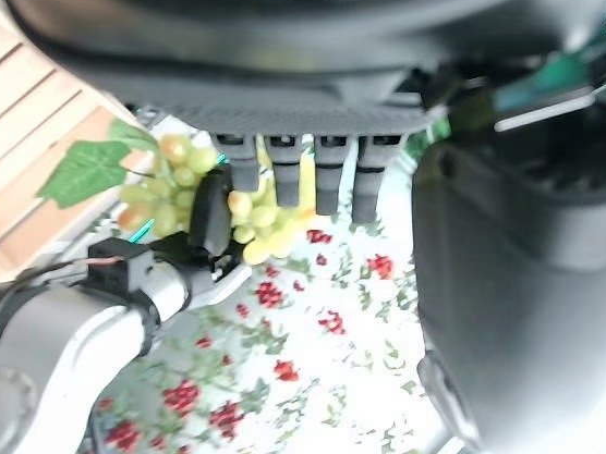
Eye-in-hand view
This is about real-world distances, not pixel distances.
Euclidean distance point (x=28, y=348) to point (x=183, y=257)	12.3 cm.
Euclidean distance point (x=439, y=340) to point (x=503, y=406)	2.2 cm.
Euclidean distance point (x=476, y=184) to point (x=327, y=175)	8.3 cm.
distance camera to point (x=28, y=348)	21.4 cm.
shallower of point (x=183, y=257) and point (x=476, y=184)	Point (x=476, y=184).
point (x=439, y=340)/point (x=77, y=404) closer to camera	Point (x=439, y=340).
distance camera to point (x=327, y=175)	14.3 cm.
